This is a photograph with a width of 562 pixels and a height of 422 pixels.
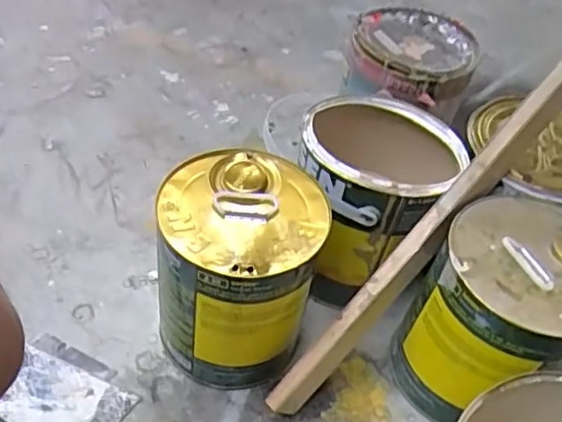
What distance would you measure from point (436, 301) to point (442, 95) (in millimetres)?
307

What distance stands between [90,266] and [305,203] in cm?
32.4

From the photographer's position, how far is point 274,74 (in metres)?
1.098

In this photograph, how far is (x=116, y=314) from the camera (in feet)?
2.357

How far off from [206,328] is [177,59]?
2.133 ft

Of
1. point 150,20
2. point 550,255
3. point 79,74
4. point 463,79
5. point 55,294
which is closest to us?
point 550,255

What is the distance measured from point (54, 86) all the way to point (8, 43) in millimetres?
165

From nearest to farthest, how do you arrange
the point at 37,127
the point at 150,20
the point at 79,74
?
1. the point at 37,127
2. the point at 79,74
3. the point at 150,20

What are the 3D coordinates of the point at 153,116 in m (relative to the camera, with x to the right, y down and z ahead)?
(-0.203, -0.149, 0.977)

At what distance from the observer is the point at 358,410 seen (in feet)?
2.197

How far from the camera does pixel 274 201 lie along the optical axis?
1.943 feet

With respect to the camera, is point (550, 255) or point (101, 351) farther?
point (101, 351)

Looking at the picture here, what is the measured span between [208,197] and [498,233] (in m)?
0.279

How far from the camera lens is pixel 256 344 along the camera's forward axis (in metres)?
0.609

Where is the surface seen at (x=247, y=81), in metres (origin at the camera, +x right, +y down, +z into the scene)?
(-0.059, -0.221, 1.074)

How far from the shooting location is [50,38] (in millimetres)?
1106

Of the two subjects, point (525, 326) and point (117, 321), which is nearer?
point (525, 326)

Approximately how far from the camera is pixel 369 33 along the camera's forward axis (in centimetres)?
81.1

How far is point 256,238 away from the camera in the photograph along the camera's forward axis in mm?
558

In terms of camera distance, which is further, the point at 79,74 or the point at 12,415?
the point at 79,74

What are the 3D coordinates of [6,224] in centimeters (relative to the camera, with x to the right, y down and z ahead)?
(-36.5, 1.8, 79.1)

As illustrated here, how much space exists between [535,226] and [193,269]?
334 millimetres

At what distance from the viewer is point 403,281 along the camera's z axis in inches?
24.65
